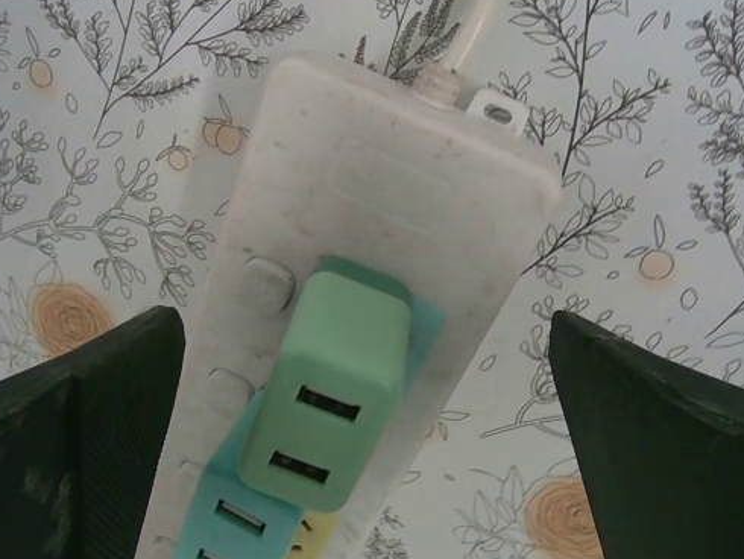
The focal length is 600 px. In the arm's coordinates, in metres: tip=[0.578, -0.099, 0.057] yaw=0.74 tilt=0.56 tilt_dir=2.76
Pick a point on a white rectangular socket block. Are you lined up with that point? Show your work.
White rectangular socket block: pixel (380, 178)
Where the gripper would land: (363, 322)
Offset right in the image ≈ 0.001 m
Offset up in the image ≈ 0.035 m
Image right, in the arm's axes = (cos(yaw), sin(yaw)) = (cos(0.74), sin(0.74)) = (0.738, 0.674)
Image up, in the arm's axes = (-sin(yaw), cos(yaw)) = (-0.674, 0.738)
Move = offset right × image right + offset up × image up = 0.001 × (0.738, 0.674) + 0.035 × (-0.674, 0.738) = (-0.023, 0.027) m
Target = tip + move = (0.578, -0.099) + (-0.023, 0.027) = (0.555, -0.072) m
Distance to move = √((-0.023)² + 0.027²) = 0.035 m
Lined up (within 0.02 m)? 0.035 ≥ 0.02, so no
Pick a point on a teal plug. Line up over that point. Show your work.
Teal plug: pixel (237, 535)
Where the gripper would land: (363, 322)
Offset right in the image ≈ -0.024 m
Offset up in the image ≈ -0.047 m
Image right, in the arm's axes = (cos(yaw), sin(yaw)) = (cos(0.74), sin(0.74)) = (0.738, 0.674)
Image up, in the arm's axes = (-sin(yaw), cos(yaw)) = (-0.674, 0.738)
Move = offset right × image right + offset up × image up = -0.024 × (0.738, 0.674) + (-0.047) × (-0.674, 0.738) = (0.014, -0.051) m
Target = tip + move = (0.578, -0.099) + (0.014, -0.051) = (0.592, -0.150) m
Distance to move = √(0.014² + (-0.051)²) = 0.053 m
Lined up to begin with (within 0.02 m)? 0.053 ≥ 0.02, so no
